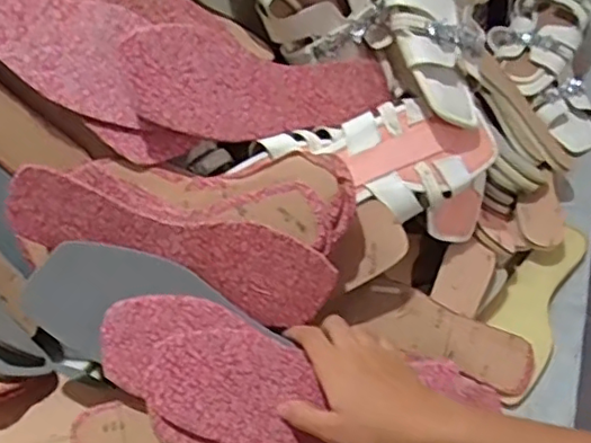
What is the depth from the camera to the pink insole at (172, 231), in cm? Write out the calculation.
Edges: (9, 221), (330, 262)
Actual size across the view ≈ 24.4 cm
Size in the image = √((330 - 9)² + (262 - 221)²) = 324 px
Focal length ≈ 660 px
Depth = focal length · actual size / size in the image = 660 · 24.4 / 324 = 49.7 cm
